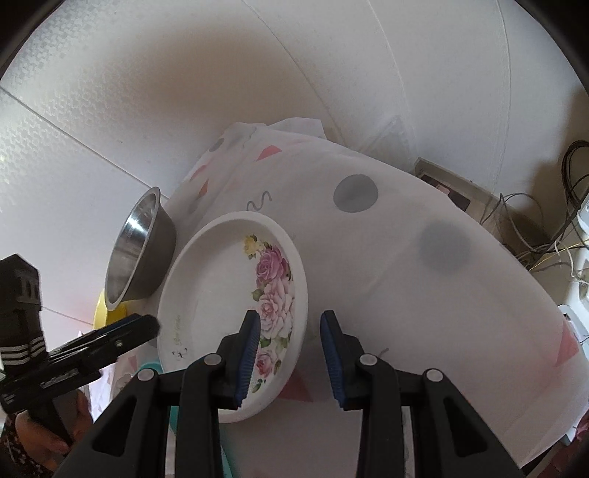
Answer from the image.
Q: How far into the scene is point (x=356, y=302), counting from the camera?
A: The depth is 0.132 meters.
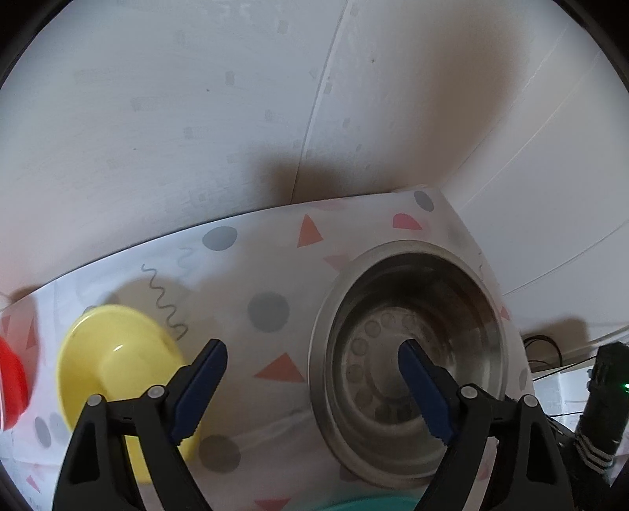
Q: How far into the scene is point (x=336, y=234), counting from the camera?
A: The depth is 0.227 meters.
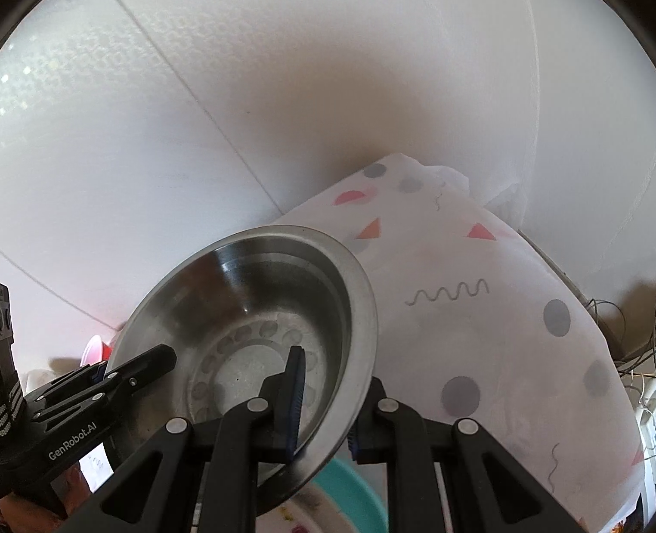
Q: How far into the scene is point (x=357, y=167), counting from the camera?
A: The depth is 0.326 meters.
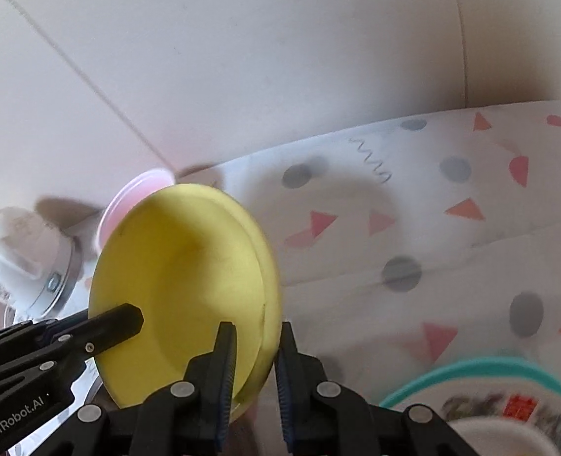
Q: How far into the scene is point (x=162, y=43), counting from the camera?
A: The depth is 0.244 meters.
